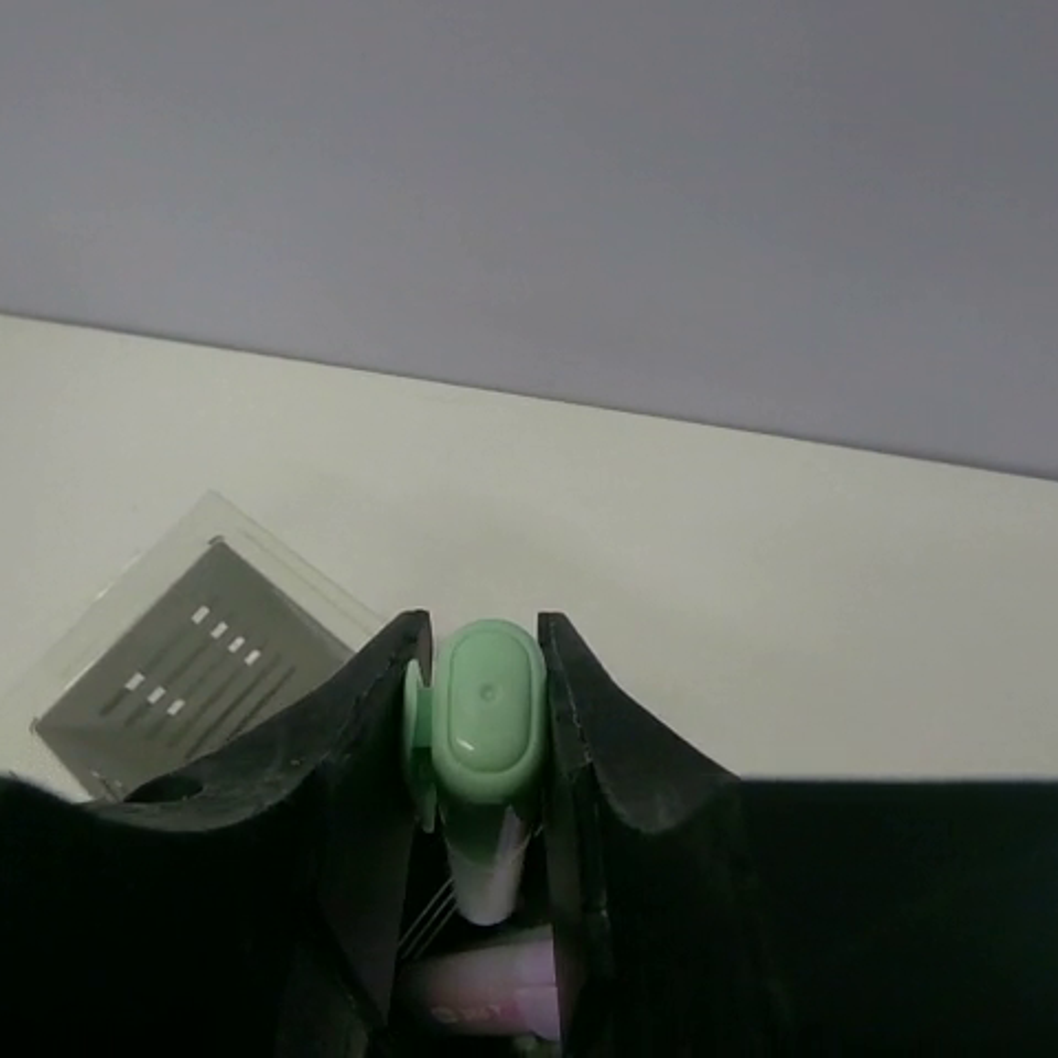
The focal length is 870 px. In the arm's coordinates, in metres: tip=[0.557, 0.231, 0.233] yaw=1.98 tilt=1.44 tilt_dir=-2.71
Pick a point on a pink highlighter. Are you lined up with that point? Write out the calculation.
Pink highlighter: at (497, 986)
Going straight down, the gripper lands at: (601, 872)
Gap right in the image ≈ -0.017 m
Gap up in the image ≈ -0.046 m
Image right, in the arm's axes = (cos(yaw), sin(yaw)) = (cos(1.98), sin(1.98)) = (-0.398, 0.917)
Image up, in the arm's axes = (-sin(yaw), cos(yaw)) = (-0.917, -0.398)
Move = gap right * image right + gap up * image up = -0.017 * (-0.398, 0.917) + (-0.046) * (-0.917, -0.398) = (0.049, 0.003) m
Target = tip + move = (0.557, 0.231) + (0.049, 0.003) = (0.606, 0.234) m
Length of the move = sqrt(0.049^2 + 0.003^2) = 0.049 m
Lined up (within 0.02 m)? 0.049 >= 0.02, so no
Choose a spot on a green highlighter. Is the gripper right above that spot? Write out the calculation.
Green highlighter: at (477, 726)
Going straight down, the gripper lands at: (601, 872)
Gap right in the image ≈ 0.005 m (measured parallel to the ground, though from here the point appears left of the landing spot)
Gap up in the image ≈ -0.024 m (measured parallel to the ground, though from here the point appears above the landing spot)
Image right, in the arm's axes = (cos(yaw), sin(yaw)) = (cos(1.98), sin(1.98)) = (-0.398, 0.917)
Image up, in the arm's axes = (-sin(yaw), cos(yaw)) = (-0.917, -0.398)
Move = gap right * image right + gap up * image up = 0.005 * (-0.398, 0.917) + (-0.024) * (-0.917, -0.398) = (0.020, 0.014) m
Target = tip + move = (0.557, 0.231) + (0.020, 0.014) = (0.577, 0.245) m
Length of the move = sqrt(0.020^2 + 0.014^2) = 0.024 m
Lined up (within 0.02 m)? 0.024 >= 0.02, so no
